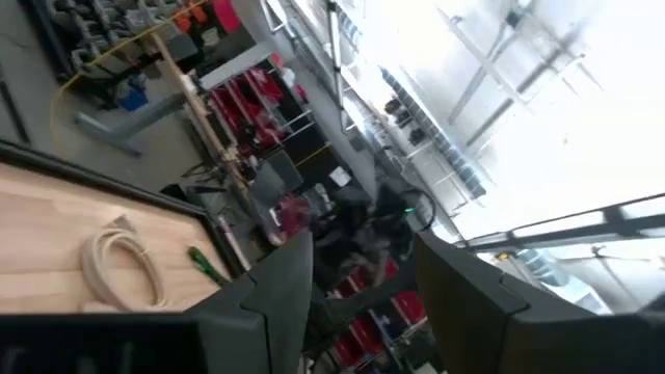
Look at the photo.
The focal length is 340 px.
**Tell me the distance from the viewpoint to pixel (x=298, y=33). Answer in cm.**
Roughly 484.9 cm

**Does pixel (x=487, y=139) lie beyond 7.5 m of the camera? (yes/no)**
No

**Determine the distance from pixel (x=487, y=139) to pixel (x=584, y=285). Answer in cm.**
Roughly 154.5 cm

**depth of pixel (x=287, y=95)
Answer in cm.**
Roughly 472.7 cm

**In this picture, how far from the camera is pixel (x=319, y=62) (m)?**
Roughly 4.881 m

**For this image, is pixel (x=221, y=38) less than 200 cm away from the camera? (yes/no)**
No

